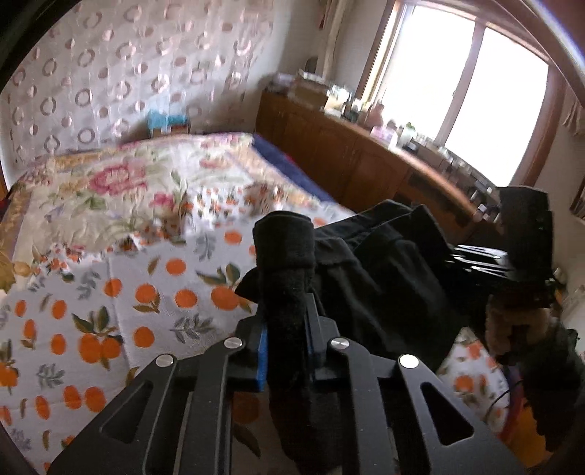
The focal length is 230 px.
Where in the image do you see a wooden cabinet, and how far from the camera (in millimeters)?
(347,154), 1303 millimeters

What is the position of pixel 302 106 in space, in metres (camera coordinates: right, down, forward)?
(0.114, -1.029, 1.439)

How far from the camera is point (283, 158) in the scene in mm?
1129

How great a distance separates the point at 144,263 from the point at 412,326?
0.251 m

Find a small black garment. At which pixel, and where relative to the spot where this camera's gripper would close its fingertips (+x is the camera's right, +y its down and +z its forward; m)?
(384, 263), offset (0.091, -0.019, 0.065)

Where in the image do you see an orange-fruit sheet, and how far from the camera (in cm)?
(110, 311), 14.3 cm

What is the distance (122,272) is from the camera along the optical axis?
0.568ft

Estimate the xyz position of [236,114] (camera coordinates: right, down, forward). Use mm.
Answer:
(-436, -1149, 1705)

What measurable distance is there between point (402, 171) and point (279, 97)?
1165 millimetres

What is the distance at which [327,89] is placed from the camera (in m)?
1.278

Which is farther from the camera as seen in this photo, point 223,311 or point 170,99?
point 170,99

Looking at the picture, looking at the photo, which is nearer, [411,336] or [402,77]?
[411,336]

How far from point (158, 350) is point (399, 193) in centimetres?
129.1

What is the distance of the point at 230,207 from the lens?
27.05 inches

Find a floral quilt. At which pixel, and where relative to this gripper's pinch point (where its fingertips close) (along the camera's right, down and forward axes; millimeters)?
(110, 190), offset (-607, -226, 456)

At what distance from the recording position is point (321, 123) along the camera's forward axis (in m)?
1.373

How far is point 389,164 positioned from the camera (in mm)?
1118

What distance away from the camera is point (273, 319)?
0.099 metres

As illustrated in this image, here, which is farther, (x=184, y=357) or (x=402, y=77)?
(x=402, y=77)

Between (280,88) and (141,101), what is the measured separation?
1133mm

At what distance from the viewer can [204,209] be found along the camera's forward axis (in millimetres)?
582
